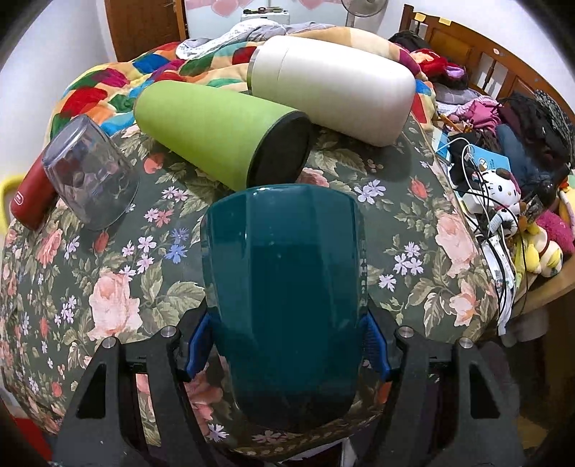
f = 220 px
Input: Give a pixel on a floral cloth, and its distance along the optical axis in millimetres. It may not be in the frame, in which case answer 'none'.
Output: (108, 287), 119 mm
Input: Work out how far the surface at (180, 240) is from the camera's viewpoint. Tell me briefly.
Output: The surface at (180, 240) is at a depth of 139 mm.
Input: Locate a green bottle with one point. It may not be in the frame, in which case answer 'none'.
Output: (216, 133)
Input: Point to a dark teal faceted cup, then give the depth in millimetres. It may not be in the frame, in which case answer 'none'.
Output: (288, 287), 74 mm
